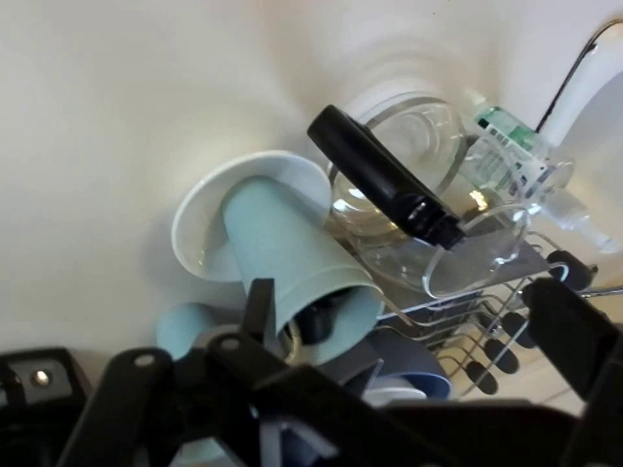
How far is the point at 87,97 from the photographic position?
297 millimetres

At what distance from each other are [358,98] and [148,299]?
26.4 cm

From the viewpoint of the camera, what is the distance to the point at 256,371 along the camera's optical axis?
10.3 cm

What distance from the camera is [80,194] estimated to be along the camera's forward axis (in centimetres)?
34.0

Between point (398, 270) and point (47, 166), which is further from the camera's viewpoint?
point (398, 270)

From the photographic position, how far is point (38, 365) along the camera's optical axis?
40.2 cm

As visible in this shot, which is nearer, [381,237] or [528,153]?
[528,153]

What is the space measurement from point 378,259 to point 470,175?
13.2cm

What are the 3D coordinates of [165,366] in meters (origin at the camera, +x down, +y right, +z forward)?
(0.029, -0.032, 0.105)

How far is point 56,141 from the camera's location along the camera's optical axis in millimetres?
306

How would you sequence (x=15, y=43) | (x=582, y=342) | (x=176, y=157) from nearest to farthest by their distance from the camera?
(x=582, y=342) → (x=15, y=43) → (x=176, y=157)

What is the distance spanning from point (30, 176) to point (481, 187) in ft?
1.289

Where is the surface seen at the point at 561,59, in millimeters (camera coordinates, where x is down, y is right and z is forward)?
(-174, 250, 477)

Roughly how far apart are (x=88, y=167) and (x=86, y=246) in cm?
7.4

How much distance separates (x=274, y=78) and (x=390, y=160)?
0.338ft

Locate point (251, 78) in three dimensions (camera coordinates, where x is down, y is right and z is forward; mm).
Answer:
(-110, -42, 338)

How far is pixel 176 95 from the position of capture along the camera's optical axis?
1.057 feet

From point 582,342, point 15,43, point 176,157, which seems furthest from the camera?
point 176,157

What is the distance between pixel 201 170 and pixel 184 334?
0.513 feet

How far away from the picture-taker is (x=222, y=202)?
1.324 feet

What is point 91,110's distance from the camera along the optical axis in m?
0.303

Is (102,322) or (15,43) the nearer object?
(15,43)

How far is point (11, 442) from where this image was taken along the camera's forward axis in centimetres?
39.3
